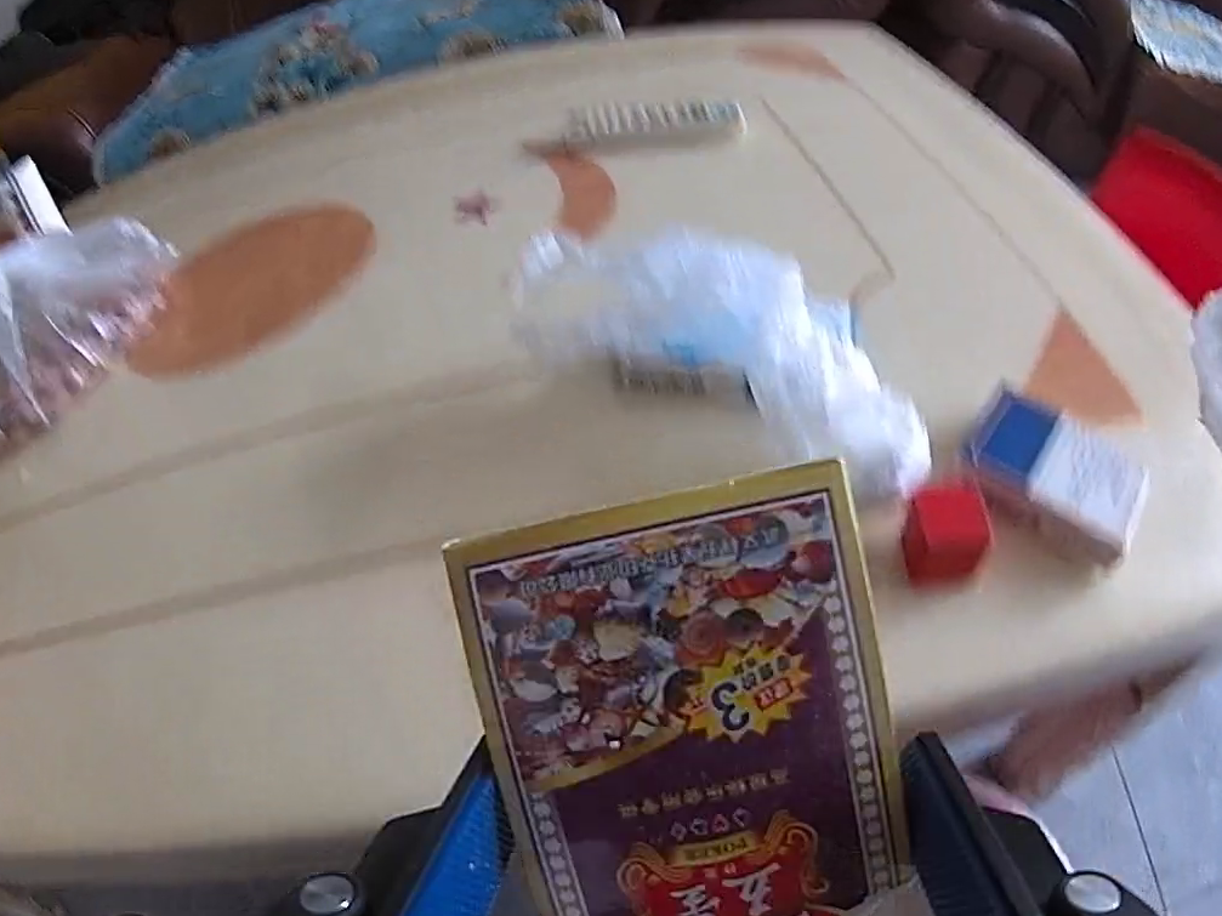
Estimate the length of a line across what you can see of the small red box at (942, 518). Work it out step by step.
Physical span ≈ 4.3 cm
Edges: (936, 480), (955, 585)
Span in pixels = √((955 - 936)² + (585 - 480)²) = 107 px
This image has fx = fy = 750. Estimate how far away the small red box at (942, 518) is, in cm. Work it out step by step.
Depth = focal length × physical span / span in pixels = 750 × 4.3 / 107 = 30.1 cm
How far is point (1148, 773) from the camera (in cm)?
70.7
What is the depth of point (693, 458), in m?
0.333
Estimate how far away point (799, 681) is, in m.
0.105
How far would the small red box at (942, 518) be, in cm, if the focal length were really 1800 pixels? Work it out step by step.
Depth = focal length × physical span / span in pixels = 1800 × 4.3 / 107 = 72.3 cm
